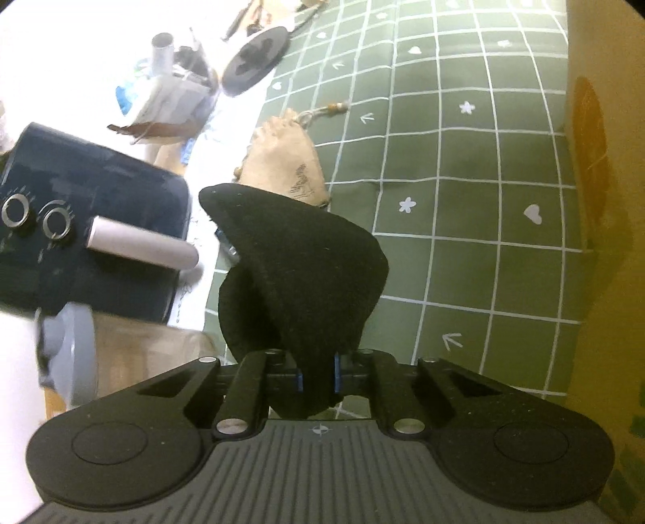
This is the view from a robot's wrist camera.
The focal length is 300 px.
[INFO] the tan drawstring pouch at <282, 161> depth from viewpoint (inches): 10.9
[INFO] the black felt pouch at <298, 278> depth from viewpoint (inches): 4.5
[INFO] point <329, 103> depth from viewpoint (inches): 11.6
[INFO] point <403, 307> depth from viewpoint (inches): 8.3
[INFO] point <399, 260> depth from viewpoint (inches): 8.6
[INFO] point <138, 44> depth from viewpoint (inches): 19.7
